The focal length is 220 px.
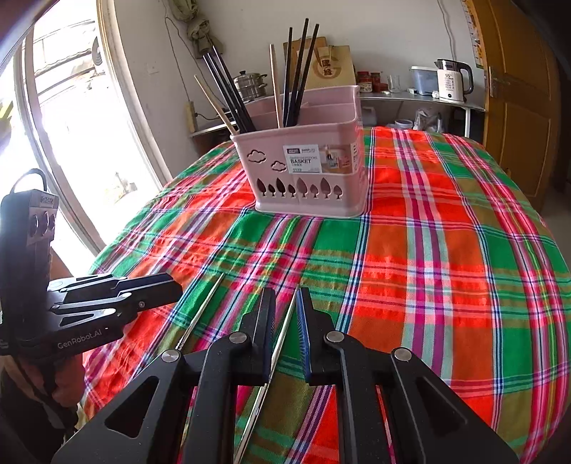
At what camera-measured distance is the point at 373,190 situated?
0.269m

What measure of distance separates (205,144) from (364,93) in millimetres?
1159

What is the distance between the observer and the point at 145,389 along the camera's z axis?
0.158ft

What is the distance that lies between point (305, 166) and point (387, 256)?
0.125 m

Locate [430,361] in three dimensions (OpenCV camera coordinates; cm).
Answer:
(10.3, 8.5, 11.1)

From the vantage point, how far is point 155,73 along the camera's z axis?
3.037 feet

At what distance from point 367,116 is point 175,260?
141.8 cm

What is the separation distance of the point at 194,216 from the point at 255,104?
0.637 ft

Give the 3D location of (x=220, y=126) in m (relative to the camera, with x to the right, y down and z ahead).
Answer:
(-0.401, -0.718, 1.218)

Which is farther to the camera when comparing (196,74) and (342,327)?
(196,74)

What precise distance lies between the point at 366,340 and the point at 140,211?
496 millimetres

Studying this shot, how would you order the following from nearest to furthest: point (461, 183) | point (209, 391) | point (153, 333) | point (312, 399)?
point (209, 391), point (312, 399), point (153, 333), point (461, 183)

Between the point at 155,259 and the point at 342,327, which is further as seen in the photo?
the point at 155,259

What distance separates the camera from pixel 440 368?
104 mm

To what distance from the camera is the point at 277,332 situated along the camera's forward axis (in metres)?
0.163

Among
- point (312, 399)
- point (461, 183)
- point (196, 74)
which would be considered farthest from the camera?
point (196, 74)

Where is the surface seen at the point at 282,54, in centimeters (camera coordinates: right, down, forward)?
(-1.2, -132.7, 115.8)

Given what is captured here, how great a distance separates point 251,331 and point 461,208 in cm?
27.2

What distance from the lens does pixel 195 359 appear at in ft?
0.227

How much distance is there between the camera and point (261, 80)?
115.9 cm

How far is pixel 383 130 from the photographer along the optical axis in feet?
1.463

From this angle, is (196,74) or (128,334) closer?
(128,334)

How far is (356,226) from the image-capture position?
229mm
